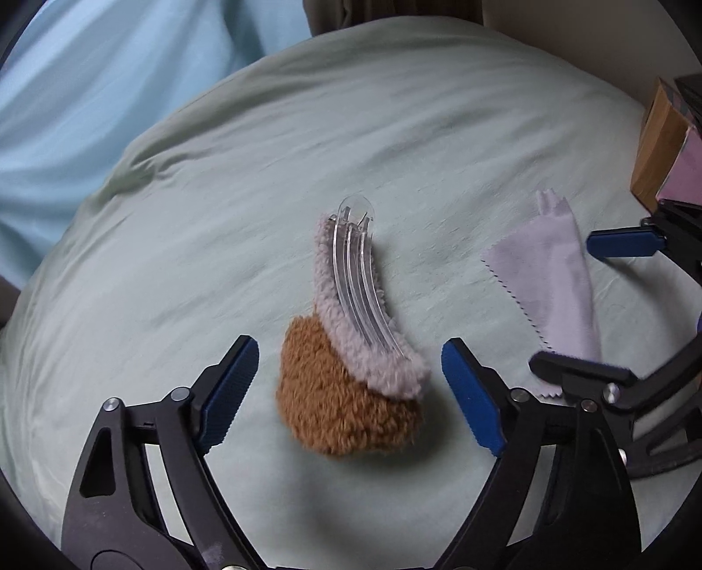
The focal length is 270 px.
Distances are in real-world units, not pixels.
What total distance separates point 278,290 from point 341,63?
293 mm

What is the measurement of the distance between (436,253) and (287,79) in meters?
0.27

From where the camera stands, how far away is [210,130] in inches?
8.79

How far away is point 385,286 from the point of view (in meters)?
0.13

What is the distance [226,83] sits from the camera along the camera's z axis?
0.26 metres

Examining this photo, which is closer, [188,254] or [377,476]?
[377,476]

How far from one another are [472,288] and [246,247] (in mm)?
127

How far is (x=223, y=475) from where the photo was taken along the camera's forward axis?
0.302 feet

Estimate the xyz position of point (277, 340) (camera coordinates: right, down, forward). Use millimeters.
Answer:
(-34, 30, 122)

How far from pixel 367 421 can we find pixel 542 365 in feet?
0.26

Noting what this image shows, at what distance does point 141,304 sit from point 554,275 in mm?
254

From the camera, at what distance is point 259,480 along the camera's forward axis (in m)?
0.09

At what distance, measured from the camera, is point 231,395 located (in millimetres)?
77

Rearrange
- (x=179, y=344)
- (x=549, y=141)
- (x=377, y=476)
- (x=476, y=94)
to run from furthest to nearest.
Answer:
(x=476, y=94) > (x=549, y=141) > (x=179, y=344) > (x=377, y=476)

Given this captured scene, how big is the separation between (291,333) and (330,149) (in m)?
0.13

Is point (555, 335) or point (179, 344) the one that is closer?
point (555, 335)

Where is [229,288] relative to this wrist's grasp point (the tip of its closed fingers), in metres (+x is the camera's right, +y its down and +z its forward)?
(-0.066, -0.028, 0.010)

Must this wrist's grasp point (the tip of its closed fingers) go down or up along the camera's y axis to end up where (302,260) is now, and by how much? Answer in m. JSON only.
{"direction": "up", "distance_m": 0.043}

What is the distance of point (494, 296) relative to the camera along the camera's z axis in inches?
4.56

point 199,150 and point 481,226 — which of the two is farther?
point 199,150

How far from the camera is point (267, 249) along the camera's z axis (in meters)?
0.15

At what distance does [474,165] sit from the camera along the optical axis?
6.04 inches

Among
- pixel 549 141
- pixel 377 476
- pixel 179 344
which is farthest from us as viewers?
pixel 549 141

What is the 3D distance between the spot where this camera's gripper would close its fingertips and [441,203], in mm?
94

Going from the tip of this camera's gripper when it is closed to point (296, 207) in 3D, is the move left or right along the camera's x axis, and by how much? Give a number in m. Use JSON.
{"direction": "left", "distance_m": 0.031}

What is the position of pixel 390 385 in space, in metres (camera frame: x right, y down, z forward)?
(0.015, 0.040, 0.092)

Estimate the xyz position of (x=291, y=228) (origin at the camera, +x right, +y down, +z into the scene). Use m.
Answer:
(-0.033, -0.028, 0.153)
